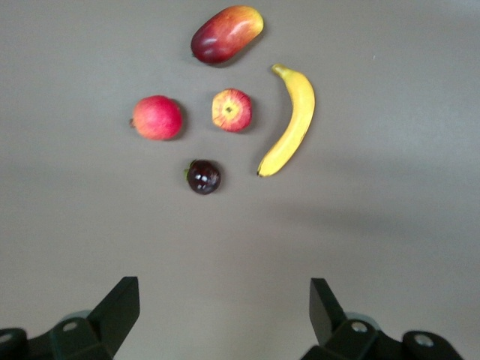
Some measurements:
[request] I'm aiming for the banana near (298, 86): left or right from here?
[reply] Right
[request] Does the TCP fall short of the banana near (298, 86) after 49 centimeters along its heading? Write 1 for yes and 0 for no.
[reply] 0
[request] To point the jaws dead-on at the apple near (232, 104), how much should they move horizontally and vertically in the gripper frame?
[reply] 0.2 inches left, 6.2 inches up
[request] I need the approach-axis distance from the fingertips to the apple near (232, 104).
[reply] 12.0 inches
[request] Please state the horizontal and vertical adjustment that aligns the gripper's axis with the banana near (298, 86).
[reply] 4.0 inches right, 7.5 inches up
